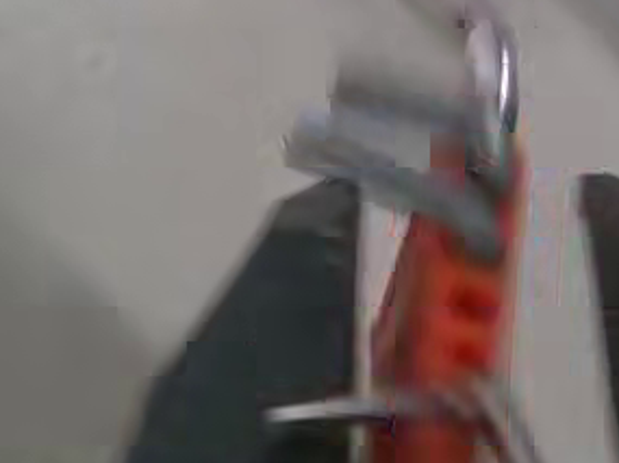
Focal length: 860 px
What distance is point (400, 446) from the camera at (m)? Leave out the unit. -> 0.069
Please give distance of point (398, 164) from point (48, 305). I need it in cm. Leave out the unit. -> 5.2
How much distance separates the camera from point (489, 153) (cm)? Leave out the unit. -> 8.6
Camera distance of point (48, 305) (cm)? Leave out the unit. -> 11.4
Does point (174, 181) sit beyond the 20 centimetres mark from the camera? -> no
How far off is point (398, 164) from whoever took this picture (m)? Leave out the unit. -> 0.087
